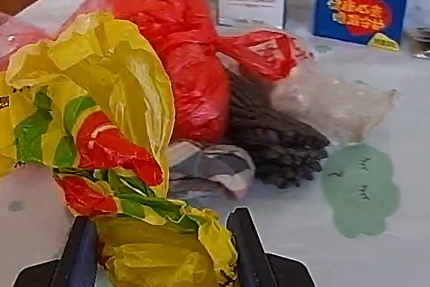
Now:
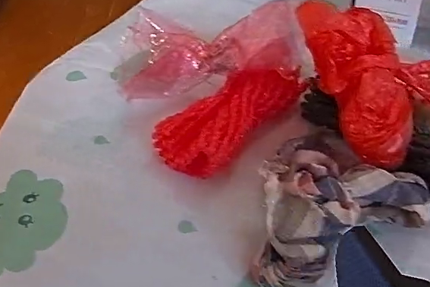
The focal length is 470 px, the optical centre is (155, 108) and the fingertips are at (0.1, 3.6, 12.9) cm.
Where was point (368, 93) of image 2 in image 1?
[176, 69]
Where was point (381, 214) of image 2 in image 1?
[197, 187]
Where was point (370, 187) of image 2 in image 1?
[175, 160]
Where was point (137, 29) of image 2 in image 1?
[0, 34]
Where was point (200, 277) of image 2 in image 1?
[19, 249]
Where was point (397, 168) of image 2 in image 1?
[213, 141]
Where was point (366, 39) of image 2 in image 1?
[178, 17]
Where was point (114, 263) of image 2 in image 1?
out of view
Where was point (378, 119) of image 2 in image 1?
[185, 92]
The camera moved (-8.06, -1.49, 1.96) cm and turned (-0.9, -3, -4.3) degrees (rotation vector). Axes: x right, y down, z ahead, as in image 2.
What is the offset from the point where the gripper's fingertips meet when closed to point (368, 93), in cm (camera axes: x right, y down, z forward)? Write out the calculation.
Same point in image 1: (176, 69)
Lens distortion: too large to triangulate
Depth ≈ 21.3 cm
Right of the camera ≈ 10.4 cm
Down from the camera ≈ -0.7 cm
Offset = (right, down, depth) - fingertips = (10.4, -0.7, 21.3) - (0.1, 3.6, 12.9) = (10.3, -4.3, 8.4) cm
Is that point where the fingertips would close? no
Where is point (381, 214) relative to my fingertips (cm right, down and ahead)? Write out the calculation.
Same point in image 1: (197, 187)
Lens distortion: too large to triangulate
Depth ≈ 20.1 cm
Right of the camera ≈ 10.8 cm
Down from the camera ≈ 5.0 cm
Offset = (right, down, depth) - fingertips = (10.8, 5.0, 20.1) - (0.1, 3.6, 12.9) = (10.7, 1.4, 7.2) cm
Is that point where the fingertips would close? no
